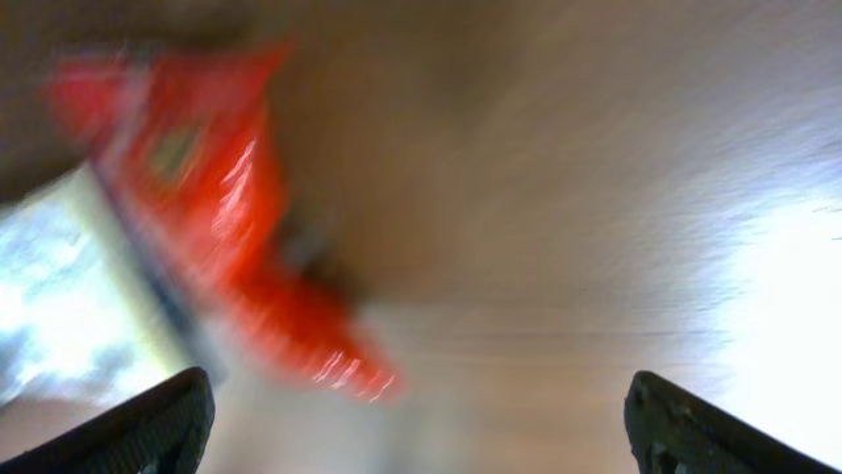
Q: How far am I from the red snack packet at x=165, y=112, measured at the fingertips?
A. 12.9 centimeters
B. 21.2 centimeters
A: A
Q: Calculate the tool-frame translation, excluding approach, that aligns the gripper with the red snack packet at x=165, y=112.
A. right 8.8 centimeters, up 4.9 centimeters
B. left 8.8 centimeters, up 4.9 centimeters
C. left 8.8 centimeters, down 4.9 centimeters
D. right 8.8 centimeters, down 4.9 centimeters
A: B
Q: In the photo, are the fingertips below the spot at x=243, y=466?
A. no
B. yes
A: A
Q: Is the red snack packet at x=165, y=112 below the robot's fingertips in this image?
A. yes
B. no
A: B
